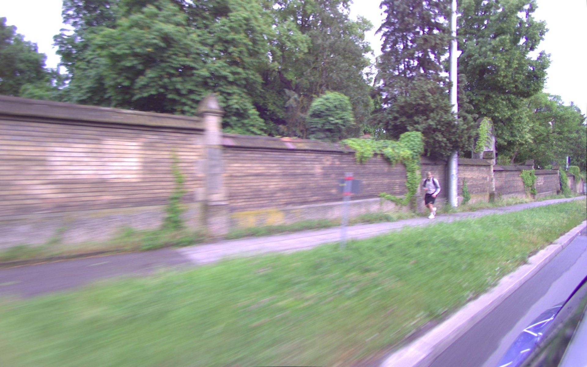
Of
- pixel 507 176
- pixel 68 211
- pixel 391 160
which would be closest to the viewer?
pixel 68 211

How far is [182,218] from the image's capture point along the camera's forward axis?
6538 mm

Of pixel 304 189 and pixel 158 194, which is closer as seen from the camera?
pixel 158 194

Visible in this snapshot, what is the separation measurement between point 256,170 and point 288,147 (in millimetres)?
1136

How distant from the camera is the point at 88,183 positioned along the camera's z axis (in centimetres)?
553

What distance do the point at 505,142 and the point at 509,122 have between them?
4.32 feet

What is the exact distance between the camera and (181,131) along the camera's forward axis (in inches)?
257

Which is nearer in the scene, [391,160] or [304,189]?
[304,189]

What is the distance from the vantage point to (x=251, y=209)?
7.66m

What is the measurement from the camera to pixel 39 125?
16.7ft

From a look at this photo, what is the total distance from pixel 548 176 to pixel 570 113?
64.4 feet

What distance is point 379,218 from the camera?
10.3 m

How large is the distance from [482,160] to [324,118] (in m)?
12.6

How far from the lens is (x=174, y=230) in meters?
6.31

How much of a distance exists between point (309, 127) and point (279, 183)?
2524 millimetres

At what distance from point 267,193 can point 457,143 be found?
31.1ft

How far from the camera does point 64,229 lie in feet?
17.2

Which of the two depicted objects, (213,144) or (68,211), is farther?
(213,144)

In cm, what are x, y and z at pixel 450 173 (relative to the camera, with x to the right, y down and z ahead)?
(750, -28, 1413)

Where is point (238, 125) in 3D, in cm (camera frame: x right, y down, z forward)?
(-275, -282, 1622)

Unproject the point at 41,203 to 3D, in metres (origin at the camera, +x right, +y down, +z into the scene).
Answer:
(-4.19, 0.38, 5.13)

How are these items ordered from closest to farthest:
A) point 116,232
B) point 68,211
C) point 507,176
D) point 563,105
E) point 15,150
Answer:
point 15,150, point 68,211, point 116,232, point 507,176, point 563,105

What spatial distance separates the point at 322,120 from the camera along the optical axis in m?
9.33
